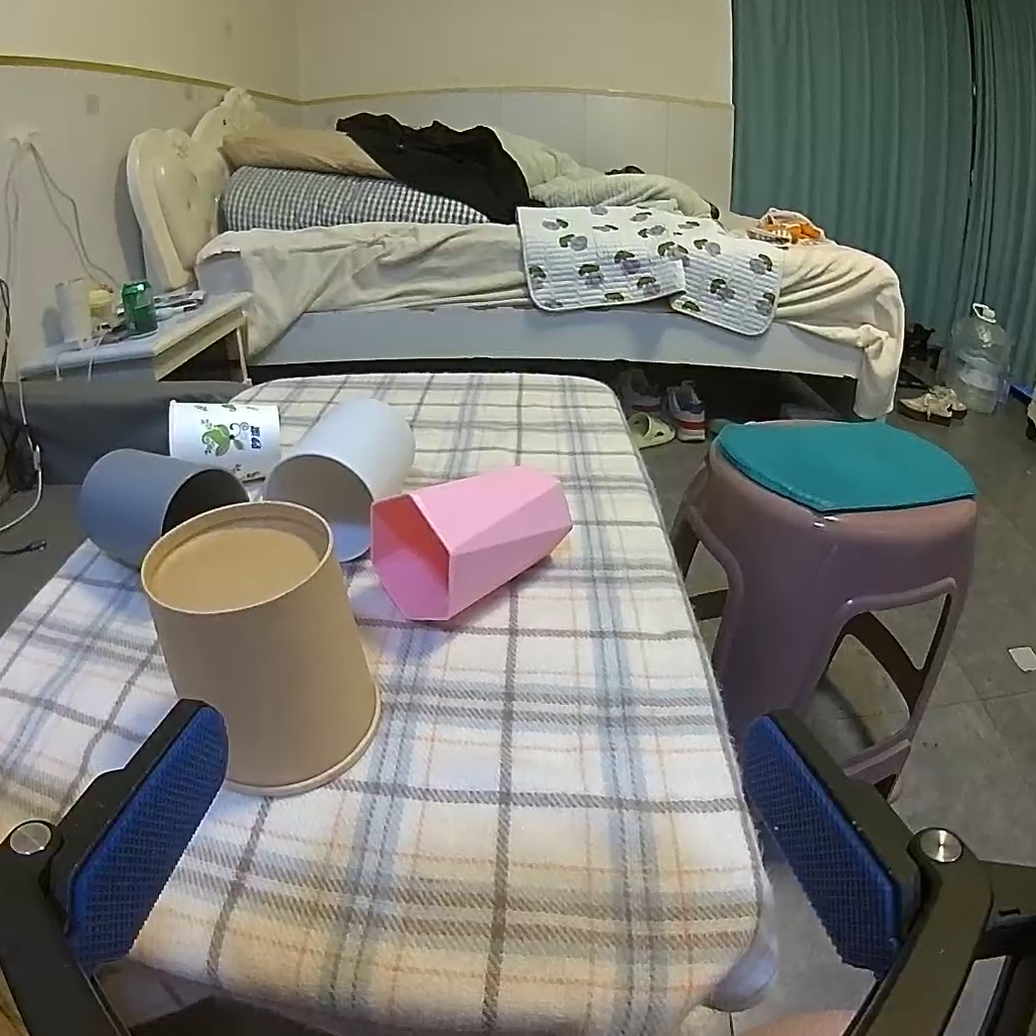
Depth-wise, which is further back, the brown cardboard cup near (245, 585) or the teal cushion? Answer: The teal cushion.
Of the white cup near (356, 454) and the pink cup near (446, 545), which has the smaller depth? Answer: The pink cup.
To grasp the pink cup near (446, 545), what opening width is needed? Answer: 5.7 cm.
From the teal cushion near (827, 467), how far is the white cup near (356, 454)? Answer: 46.4 cm.
How far is the pink cup near (446, 545) to the brown cardboard cup near (245, 585)? Answer: 9.6 cm.
Estimate the physical length of the pink cup near (446, 545) from the picture. Answer: 10.8 cm.
